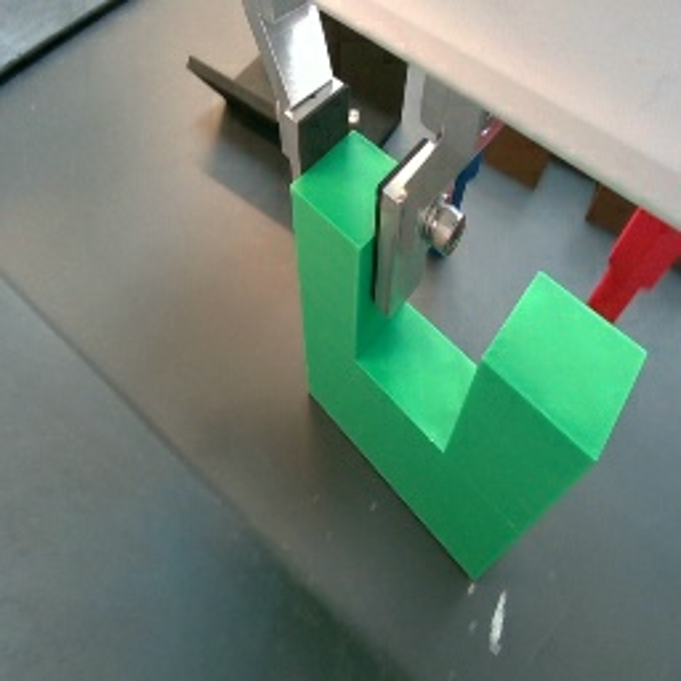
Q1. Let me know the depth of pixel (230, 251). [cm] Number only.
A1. 25.1

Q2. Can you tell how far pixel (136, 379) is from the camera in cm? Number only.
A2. 21.5

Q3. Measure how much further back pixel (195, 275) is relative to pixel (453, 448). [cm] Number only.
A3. 10.9

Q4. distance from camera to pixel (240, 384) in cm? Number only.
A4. 21.4

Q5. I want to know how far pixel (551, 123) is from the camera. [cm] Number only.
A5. 6.7

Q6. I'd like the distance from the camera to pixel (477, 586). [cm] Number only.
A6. 17.5

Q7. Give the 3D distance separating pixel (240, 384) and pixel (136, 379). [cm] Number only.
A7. 5.4

